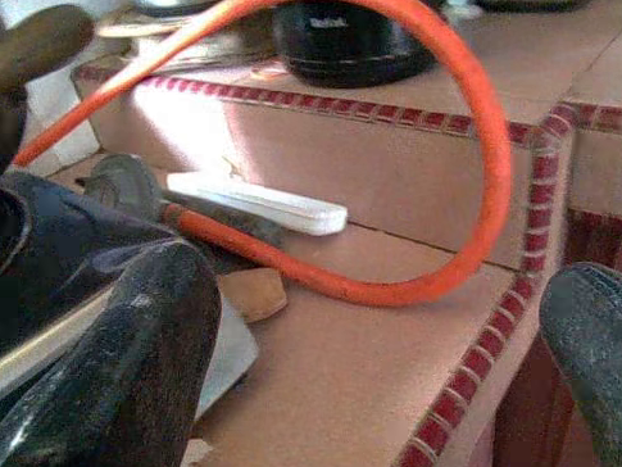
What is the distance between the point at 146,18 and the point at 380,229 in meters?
0.348

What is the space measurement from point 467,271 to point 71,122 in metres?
0.463

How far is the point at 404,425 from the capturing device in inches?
10.92

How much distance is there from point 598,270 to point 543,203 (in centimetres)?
26.9

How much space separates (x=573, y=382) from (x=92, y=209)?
32.3cm

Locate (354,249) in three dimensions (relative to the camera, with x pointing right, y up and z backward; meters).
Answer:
(0.036, -0.013, -0.419)

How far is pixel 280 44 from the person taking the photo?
0.450 m

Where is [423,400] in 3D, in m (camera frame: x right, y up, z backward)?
(0.065, -0.096, -0.289)

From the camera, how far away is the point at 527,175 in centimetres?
32.9

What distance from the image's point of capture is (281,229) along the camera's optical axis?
1.455 feet

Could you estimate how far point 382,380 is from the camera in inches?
12.06

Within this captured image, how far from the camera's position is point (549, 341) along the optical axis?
9.6 cm

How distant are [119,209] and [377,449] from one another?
0.261 metres

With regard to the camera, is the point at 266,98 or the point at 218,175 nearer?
the point at 266,98

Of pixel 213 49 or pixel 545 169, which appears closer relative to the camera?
pixel 545 169

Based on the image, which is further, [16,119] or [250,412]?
[250,412]

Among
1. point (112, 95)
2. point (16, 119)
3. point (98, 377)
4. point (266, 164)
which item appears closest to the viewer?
point (98, 377)

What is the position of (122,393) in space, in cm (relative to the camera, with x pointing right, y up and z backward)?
(-2.3, -2.0, -6.4)

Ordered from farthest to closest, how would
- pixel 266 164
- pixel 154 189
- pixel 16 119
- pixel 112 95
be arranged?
pixel 112 95 > pixel 266 164 > pixel 154 189 > pixel 16 119

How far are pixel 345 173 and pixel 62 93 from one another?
394 millimetres

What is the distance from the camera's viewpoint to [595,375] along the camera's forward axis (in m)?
0.078

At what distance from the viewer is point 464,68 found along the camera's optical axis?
11.11 inches

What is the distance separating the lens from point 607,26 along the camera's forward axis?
1.586 ft
